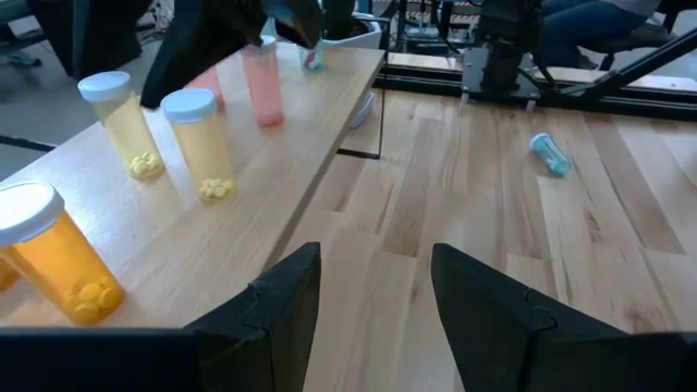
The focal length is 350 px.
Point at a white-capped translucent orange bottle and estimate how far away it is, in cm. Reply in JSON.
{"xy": [190, 108], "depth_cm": 16.9}
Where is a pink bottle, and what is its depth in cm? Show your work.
Location: (259, 60)
Edge pixels: (258, 47), (267, 125)
Size in pixels = √((267 - 258)² + (125 - 47)²) = 79 px
True size ≈ 5.6 cm
Depth = focal length · true size / size in pixels = 350 · 5.6 / 79 = 24.8 cm
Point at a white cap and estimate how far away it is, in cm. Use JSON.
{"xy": [33, 203], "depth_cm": 12.0}
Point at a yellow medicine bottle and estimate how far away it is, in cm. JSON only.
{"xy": [59, 262], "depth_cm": 13.0}
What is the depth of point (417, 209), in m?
0.409
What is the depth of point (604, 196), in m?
0.419
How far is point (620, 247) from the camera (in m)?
0.362
